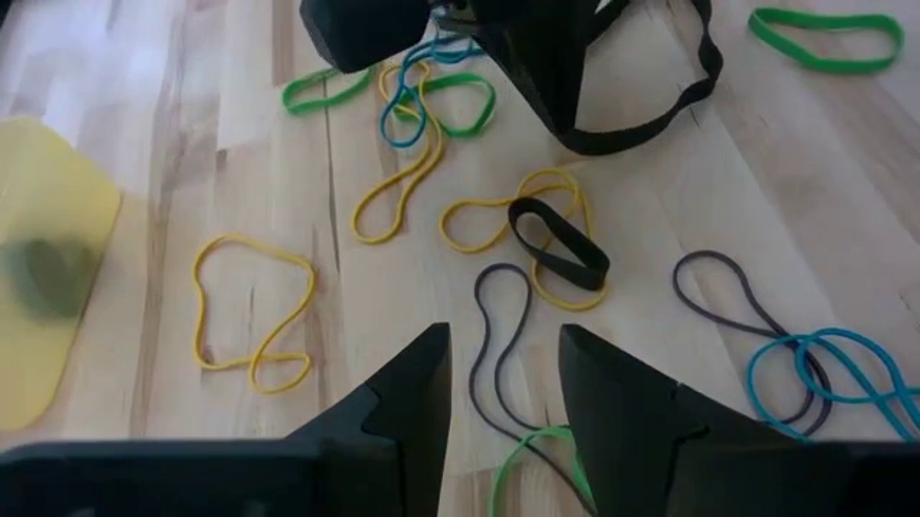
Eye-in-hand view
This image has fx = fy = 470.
Query: Given the location of the black strip at (585,275), what camera-frame translation (left/right, up/down, forward/back) would bring the yellow bin at (59,194) to it? In cm, please.
Result: right 31 centimetres, down 5 centimetres, back 8 centimetres
Query: Considering only width, is the black strip at (585,275) too wide to pass between fingers opened to 4 centimetres?
Result: no
